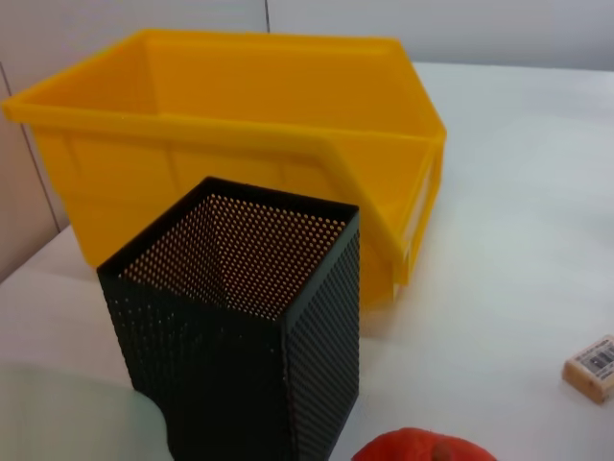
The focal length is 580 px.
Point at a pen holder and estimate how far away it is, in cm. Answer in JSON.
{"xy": [249, 327], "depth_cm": 18.0}
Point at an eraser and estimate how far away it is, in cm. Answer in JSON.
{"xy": [593, 364], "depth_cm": 27.6}
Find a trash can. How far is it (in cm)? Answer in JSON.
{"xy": [240, 125], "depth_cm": 27.1}
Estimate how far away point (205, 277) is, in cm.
26.5
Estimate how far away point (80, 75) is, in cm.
35.3
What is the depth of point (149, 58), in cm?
41.3
